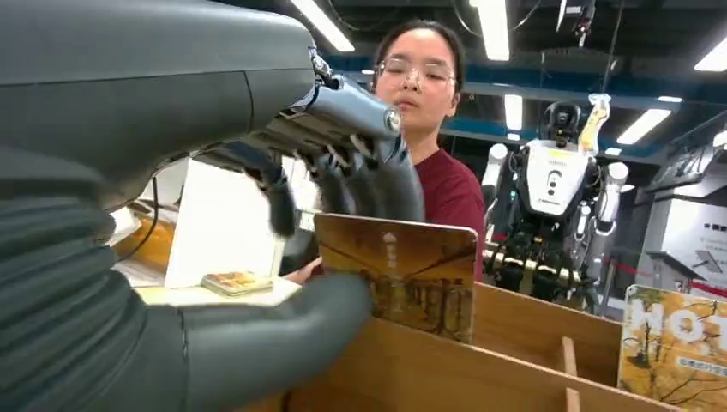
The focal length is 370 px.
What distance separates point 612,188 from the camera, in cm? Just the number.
152.1
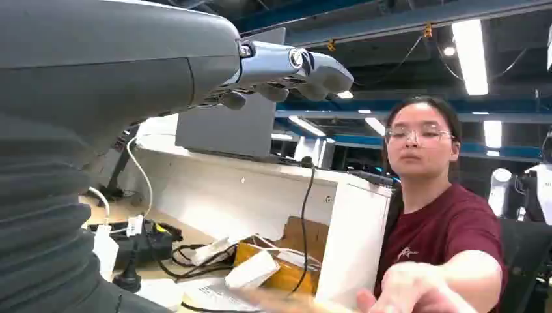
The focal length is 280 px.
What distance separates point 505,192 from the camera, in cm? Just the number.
139.9
